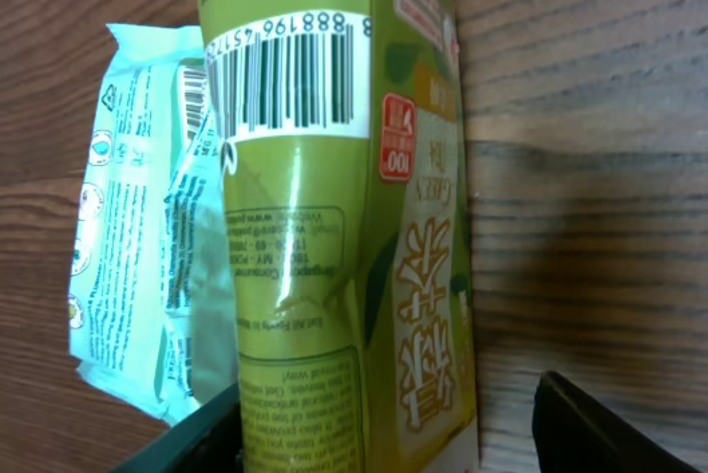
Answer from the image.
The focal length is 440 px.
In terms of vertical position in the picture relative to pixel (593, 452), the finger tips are further up.
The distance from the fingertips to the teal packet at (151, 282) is 3.6 in.
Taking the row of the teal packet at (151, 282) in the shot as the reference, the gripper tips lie below it.
